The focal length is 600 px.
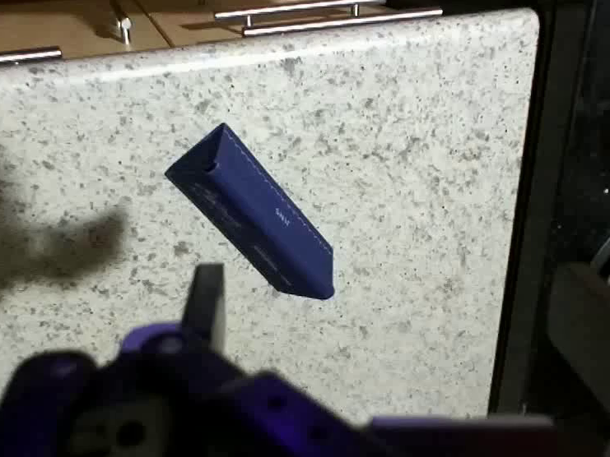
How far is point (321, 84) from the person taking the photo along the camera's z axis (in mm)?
511

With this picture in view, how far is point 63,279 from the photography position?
504mm

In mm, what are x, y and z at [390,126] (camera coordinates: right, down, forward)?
(78, -93, 554)

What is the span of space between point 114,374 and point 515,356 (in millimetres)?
704

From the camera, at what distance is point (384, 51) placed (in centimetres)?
51.8

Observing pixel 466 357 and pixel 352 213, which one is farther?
pixel 466 357

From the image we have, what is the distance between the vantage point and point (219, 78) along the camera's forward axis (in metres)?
0.476

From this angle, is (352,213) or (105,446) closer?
(105,446)

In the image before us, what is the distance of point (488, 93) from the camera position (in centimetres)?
57.6

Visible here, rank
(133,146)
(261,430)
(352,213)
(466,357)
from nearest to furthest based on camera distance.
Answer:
1. (261,430)
2. (133,146)
3. (352,213)
4. (466,357)

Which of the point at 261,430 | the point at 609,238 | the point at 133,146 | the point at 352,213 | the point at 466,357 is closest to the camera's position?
the point at 261,430

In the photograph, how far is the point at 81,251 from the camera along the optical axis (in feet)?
1.638

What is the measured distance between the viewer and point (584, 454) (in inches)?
3.63

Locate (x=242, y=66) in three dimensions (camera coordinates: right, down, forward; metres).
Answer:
(-0.050, -0.130, 0.478)

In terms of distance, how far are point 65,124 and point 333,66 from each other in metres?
0.222

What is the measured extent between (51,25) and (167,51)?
231 mm

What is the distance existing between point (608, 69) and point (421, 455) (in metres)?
0.550

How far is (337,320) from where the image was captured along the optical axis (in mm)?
636

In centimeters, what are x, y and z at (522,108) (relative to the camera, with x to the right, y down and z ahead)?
(21.0, -11.7, 59.7)

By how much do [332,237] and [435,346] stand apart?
8.44 inches

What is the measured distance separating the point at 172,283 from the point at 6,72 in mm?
225

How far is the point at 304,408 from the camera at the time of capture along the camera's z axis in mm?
91
